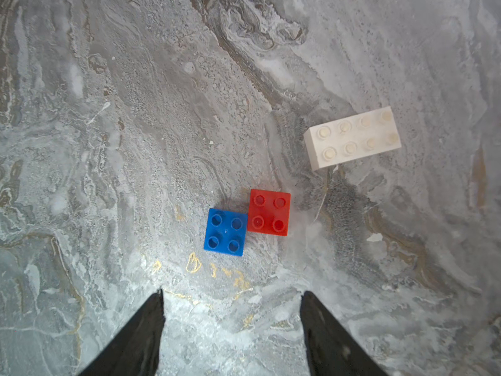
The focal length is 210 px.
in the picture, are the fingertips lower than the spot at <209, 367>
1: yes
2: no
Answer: 2: no
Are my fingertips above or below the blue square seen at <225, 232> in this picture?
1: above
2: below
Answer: 2: below
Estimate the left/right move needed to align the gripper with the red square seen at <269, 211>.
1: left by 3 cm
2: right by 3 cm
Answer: 2: right by 3 cm
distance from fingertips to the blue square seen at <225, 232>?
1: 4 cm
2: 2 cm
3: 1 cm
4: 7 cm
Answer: 4: 7 cm
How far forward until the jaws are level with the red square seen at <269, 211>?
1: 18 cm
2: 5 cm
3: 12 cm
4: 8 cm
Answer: 4: 8 cm
